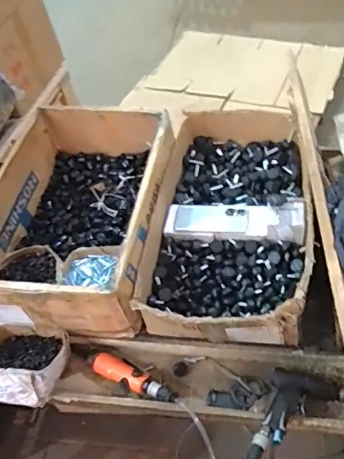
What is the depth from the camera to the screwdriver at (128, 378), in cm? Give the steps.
Opposite edges: (90, 357), (176, 401)
Actual size across the view ≈ 19.3 cm
Apparent size = √((176 - 90)² + (401 - 357)²) = 97 px
Focal length ≈ 460 px
Distance = focal length · actual size / apparent size = 460 · 19.3 / 97 = 91.5 cm
